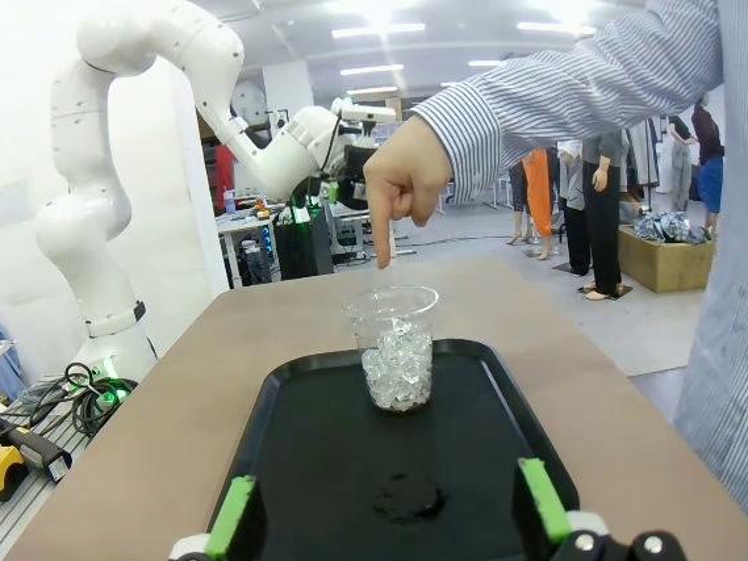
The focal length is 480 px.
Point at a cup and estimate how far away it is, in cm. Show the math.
Position in the image: (392, 344)
Edge pixels: (393, 287), (393, 410)
Span in the image = 410 - 287 = 123 px
Physical span ≈ 11.5 cm
Depth = focal length * physical span / span in the image = 480 * 11.5 / 123 = 44.9 cm
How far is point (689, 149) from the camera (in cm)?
386.9
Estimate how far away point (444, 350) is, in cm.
53.9
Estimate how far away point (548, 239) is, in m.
3.878
